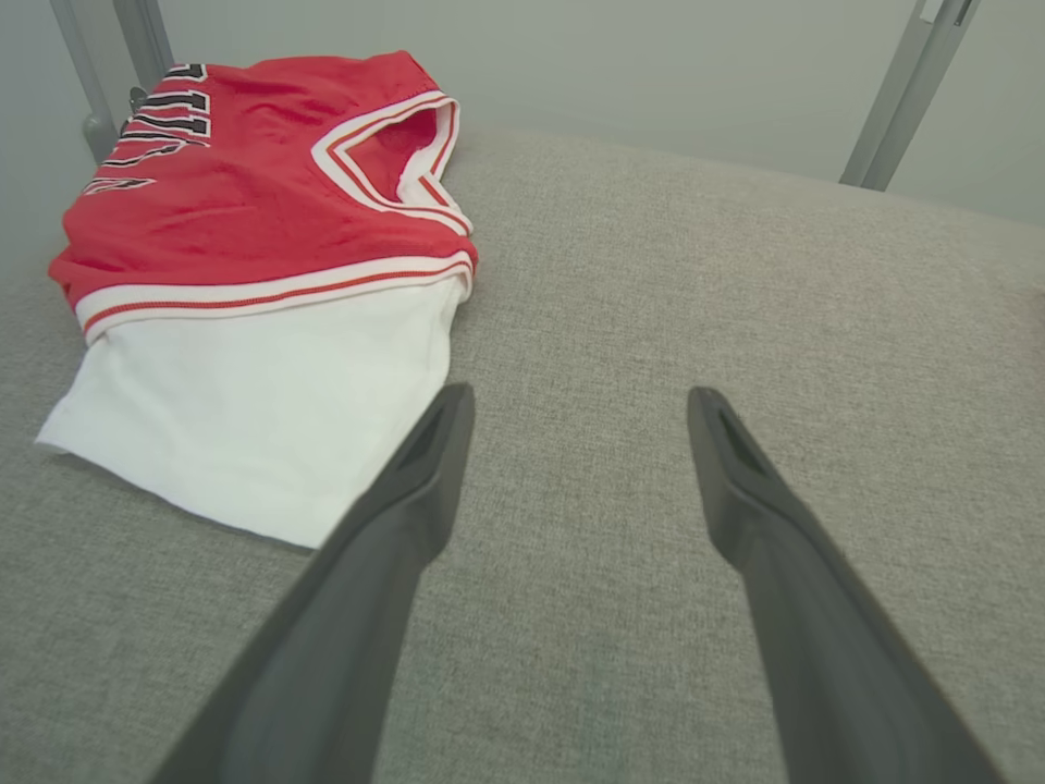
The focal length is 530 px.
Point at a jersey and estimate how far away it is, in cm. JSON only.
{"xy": [261, 205], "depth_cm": 23.2}
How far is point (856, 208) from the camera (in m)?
0.375
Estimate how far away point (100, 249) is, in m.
0.207
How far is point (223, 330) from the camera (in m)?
0.206
